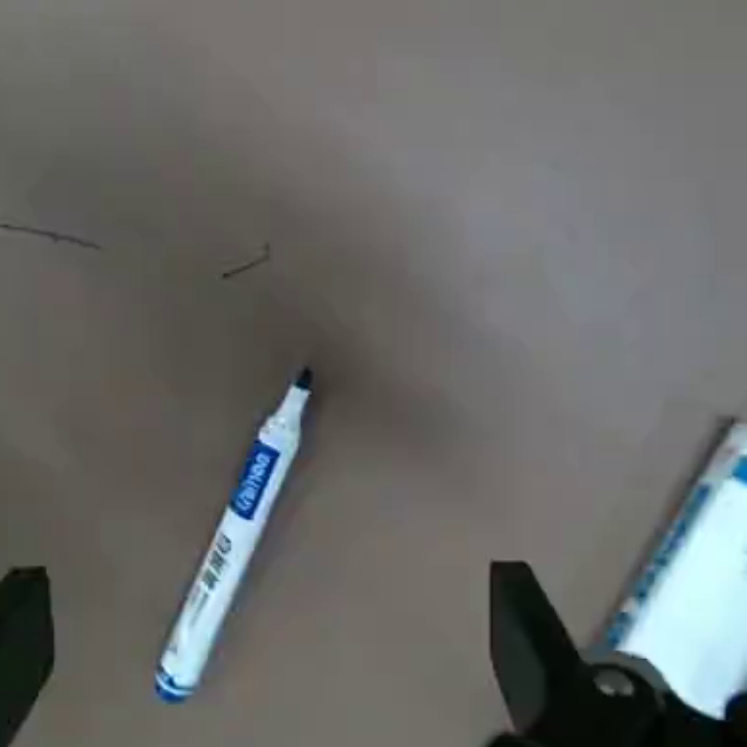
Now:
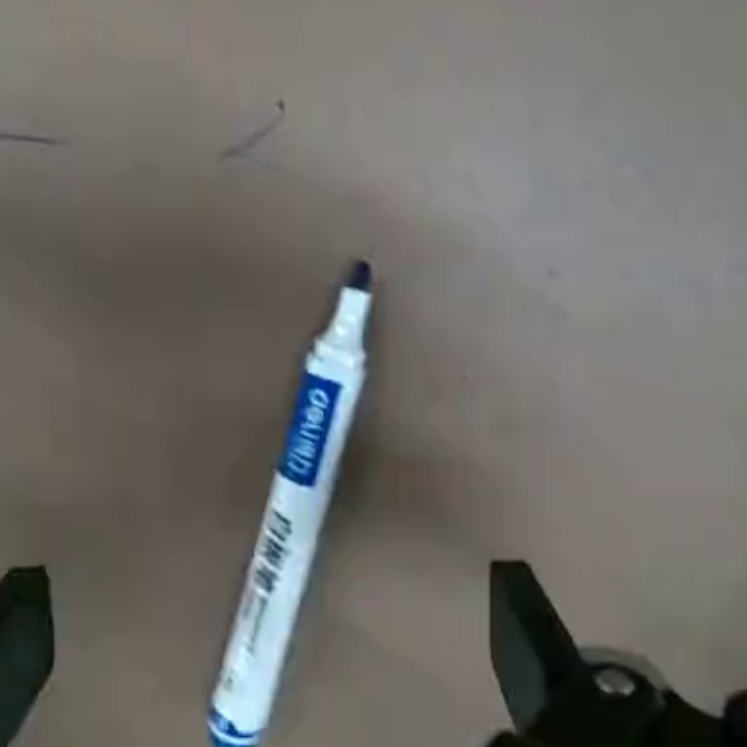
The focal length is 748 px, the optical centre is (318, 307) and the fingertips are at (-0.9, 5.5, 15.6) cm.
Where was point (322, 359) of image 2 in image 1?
[269, 432]
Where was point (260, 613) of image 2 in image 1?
[203, 603]
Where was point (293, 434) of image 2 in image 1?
[242, 481]
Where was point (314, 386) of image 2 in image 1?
[261, 450]
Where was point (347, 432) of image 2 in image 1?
[281, 484]
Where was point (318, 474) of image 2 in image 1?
[255, 512]
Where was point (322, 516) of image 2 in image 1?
[256, 541]
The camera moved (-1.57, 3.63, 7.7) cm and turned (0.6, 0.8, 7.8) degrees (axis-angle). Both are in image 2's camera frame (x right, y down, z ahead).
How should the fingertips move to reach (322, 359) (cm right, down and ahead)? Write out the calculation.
Match in image 1: (269, 432)
Lens distortion: small
Corrected for the turn = (269, 432) rotated by (-0.6, -0.8, -7.8) degrees = (276, 446)
Parallax in y = 446 − 359 = 87 px
Pixels from centre = 446 − 307 = 139 px
Depth = (focal length × move down − pixels from centre × move ahead) ÷ parallax = (748 × 3.63 − 139 × 7.7) ÷ 87 = (2715.24 − 1070.3) ÷ 87 = 1644.94 ÷ 87 = 18.9 cm
Right of the camera = (x − centre x) × depth ÷ focal length = (322 − 318) × 18.9 ÷ 748 = 0.1 cm
Down from the camera = (y − centre y) × depth ÷ focal length = (359 − 307) × 18.9 ÷ 748 = 1.3 cm
Offset = (right, down, depth) − fingertips = (0.1, 1.3, 18.9) − (-0.9, 5.5, 15.6) = (1.0, -4.2, 3.3) cm
Would closing now pinch that exact spot? no
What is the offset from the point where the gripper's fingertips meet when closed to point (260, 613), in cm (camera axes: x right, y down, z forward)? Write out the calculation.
Match in image 1: (203, 603)
Lens distortion: small
Corrected for the turn = (203, 603) rotated by (-0.6, -0.8, -7.8) degrees = (234, 626)
Parallax in x = 234 − 260 = -26 px
Pixels from centre = 234 − 318 = -84 px
Depth = (focal length × move right − pixels from centre × move ahead) ÷ parallax = (748 × (-1.57) − (-84) × 7.7) ÷ (-26) = (-1174.36 − (-646.8)) ÷ (-26) = -527.56 ÷ (-26) = 20.3 cm
Right of the camera = (x − centre x) × depth ÷ focal length = (260 − 318) × 20.3 ÷ 748 = -1.6 cm
Down from the camera = (y − centre y) × depth ÷ focal length = (613 − 307) × 20.3 ÷ 748 = 8.3 cm
Offset = (right, down, depth) − fingertips = (-1.6, 8.3, 20.3) − (-0.9, 5.5, 15.6) = (-0.7, 2.8, 4.7) cm
Would closing now pinch that exact spot? no
